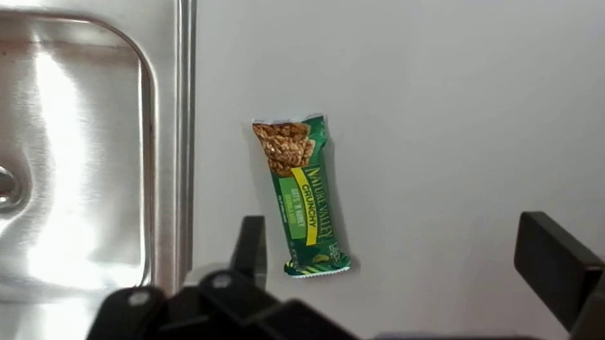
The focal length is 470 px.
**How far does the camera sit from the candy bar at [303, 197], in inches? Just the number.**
15.0

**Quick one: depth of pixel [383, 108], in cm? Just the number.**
37.5

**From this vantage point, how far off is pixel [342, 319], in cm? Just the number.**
43.4

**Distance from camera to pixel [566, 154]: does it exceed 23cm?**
yes

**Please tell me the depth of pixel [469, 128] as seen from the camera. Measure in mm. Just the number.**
380

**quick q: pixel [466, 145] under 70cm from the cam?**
yes

